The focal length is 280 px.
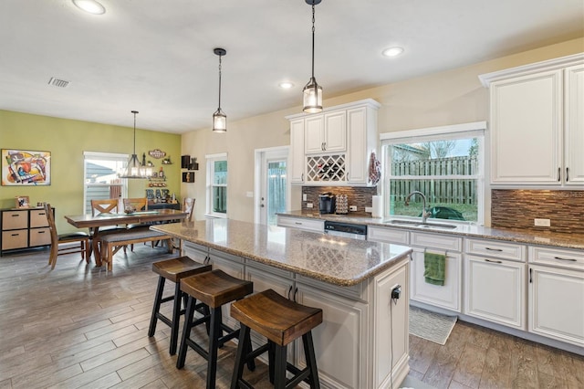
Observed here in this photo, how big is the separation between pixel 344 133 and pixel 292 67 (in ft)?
3.74

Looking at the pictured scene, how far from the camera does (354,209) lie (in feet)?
13.7

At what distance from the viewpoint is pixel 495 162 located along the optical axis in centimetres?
279

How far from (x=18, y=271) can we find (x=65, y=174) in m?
2.38

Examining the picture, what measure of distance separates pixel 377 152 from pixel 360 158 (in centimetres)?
32

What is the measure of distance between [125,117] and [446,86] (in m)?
5.73

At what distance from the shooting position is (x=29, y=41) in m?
2.71

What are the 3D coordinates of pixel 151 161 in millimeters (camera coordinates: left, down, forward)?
(3525, -838, 7129)

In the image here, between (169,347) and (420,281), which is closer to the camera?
(169,347)

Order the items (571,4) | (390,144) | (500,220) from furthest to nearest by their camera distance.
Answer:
(390,144) → (500,220) → (571,4)

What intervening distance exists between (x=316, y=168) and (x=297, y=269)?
2.90 metres

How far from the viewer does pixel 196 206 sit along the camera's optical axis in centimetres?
716

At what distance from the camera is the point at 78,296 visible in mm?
3395

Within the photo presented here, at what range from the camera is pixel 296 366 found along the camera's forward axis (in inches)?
77.9

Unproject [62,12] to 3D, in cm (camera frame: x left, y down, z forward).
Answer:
(183, -145, 226)

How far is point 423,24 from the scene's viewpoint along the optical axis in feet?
7.95

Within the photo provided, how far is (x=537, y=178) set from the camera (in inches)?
101

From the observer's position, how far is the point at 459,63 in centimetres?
316

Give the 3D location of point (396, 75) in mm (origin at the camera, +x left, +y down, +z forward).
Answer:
(-1298, -1479, 3520)

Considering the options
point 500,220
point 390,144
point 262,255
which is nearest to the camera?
point 262,255

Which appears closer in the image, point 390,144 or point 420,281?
point 420,281

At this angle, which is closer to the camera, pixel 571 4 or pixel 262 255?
pixel 262 255

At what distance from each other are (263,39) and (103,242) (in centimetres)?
395
